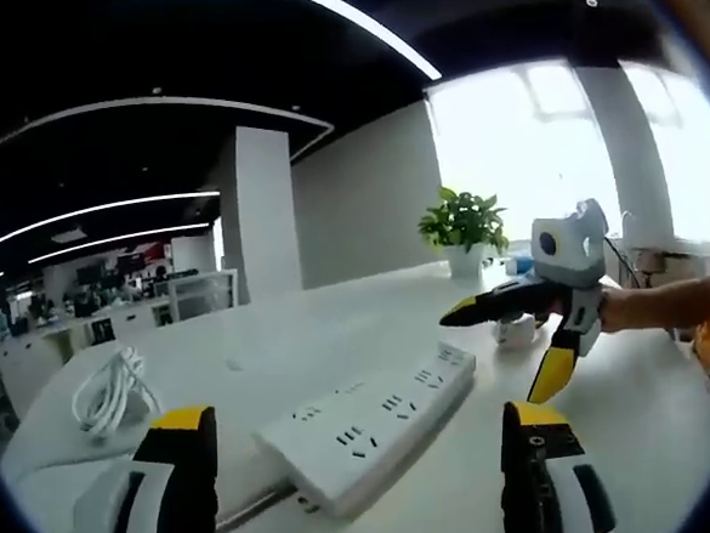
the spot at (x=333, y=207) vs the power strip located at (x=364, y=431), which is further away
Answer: The spot at (x=333, y=207) is further.
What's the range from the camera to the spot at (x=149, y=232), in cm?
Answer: About 416.5 centimeters.
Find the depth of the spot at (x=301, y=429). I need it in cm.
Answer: Looks like 14.0 centimeters.
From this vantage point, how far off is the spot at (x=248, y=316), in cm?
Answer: It's roughly 68.4 centimeters from the lens.
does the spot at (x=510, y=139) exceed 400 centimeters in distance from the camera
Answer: no
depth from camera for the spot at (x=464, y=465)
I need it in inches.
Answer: Depth: 4.6 inches.
